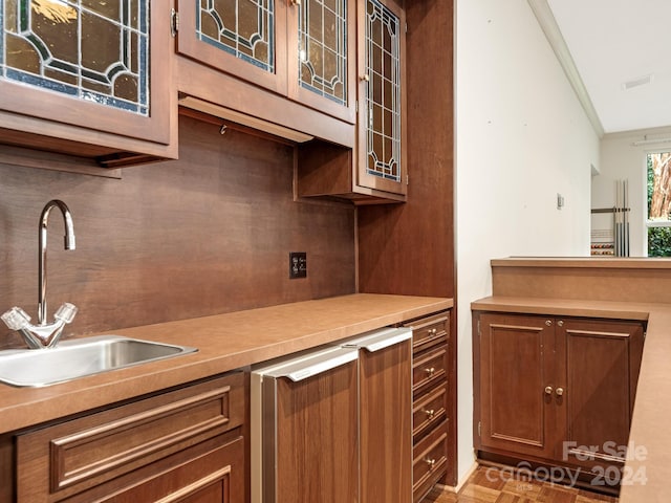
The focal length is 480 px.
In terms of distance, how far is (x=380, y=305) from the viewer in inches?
80.5

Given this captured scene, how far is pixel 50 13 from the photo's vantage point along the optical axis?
3.28 feet

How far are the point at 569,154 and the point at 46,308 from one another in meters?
5.34

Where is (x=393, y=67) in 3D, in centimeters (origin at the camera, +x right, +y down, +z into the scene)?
(28, -89, 231)

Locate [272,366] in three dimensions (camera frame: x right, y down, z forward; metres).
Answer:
(-0.16, 0.29, 1.23)

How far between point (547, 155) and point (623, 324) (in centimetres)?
260

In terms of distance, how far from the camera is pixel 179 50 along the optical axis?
4.14 feet

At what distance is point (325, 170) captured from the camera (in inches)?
82.0

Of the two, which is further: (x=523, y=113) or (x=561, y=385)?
(x=523, y=113)

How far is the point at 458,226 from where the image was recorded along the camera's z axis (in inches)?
92.0

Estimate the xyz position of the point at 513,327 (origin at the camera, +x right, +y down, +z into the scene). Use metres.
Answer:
(0.88, 0.38, 2.38)

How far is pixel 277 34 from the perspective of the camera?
5.17 ft

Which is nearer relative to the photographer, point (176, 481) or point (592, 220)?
point (176, 481)

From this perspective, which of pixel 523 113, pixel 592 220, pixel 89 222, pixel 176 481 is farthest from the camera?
pixel 592 220

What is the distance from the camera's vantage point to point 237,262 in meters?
1.85

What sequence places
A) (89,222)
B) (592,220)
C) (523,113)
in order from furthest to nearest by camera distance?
(592,220)
(523,113)
(89,222)

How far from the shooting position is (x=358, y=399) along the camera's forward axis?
4.89ft

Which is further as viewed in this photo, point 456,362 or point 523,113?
point 523,113

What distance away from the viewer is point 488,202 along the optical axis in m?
2.79

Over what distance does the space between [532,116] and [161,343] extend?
3.49 meters

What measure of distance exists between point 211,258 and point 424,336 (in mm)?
935

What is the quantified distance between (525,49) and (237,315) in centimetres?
304

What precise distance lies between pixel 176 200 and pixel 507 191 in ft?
7.60
